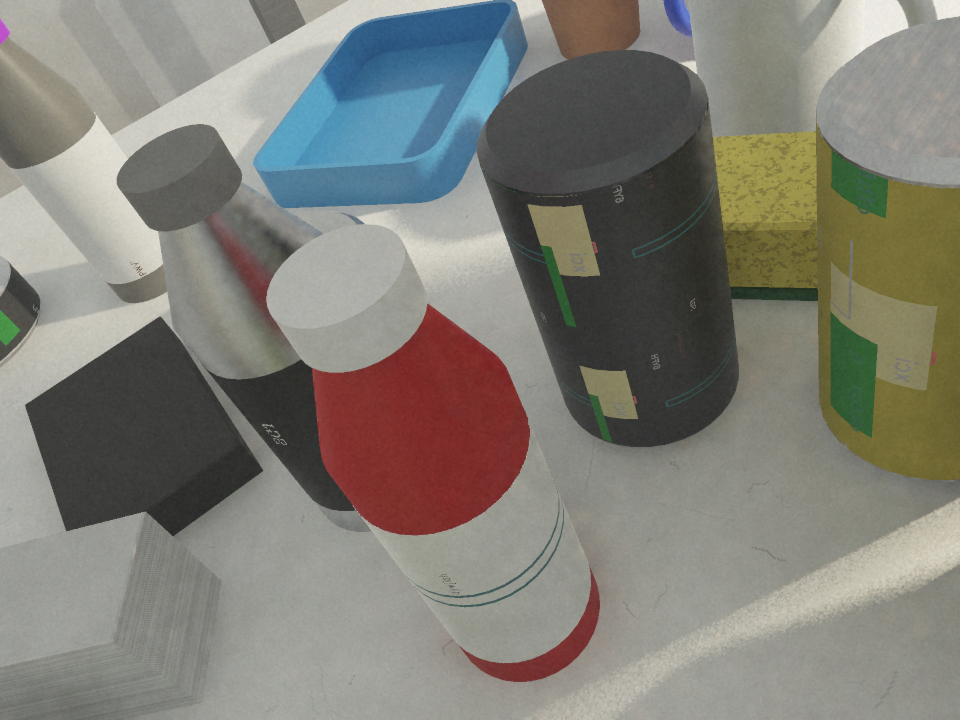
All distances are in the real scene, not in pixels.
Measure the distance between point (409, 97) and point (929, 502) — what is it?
15.11 inches

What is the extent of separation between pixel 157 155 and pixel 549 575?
155 millimetres

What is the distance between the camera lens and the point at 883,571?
0.245 metres

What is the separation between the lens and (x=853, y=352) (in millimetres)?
235

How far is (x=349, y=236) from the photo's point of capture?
0.174 metres

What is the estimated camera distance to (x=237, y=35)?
209.5cm

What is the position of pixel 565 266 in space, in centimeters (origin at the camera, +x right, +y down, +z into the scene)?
(2.4, -2.7, 23.7)

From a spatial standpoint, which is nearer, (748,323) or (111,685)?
(111,685)

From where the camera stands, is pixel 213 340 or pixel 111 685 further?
pixel 111 685

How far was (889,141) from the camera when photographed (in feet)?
0.611

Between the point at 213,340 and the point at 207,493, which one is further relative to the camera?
the point at 207,493

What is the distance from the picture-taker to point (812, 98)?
1.163 feet

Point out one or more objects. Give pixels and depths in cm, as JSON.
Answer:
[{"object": "can", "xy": [619, 240], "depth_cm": 22.6}, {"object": "tray", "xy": [395, 109], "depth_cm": 51.6}]

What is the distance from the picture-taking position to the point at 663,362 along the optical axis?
262mm

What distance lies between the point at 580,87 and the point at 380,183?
21.9 centimetres

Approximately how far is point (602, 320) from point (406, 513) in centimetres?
9.4

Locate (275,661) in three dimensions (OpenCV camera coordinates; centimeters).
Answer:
(-7.0, 10.4, 28.6)

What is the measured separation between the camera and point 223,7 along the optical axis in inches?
80.49
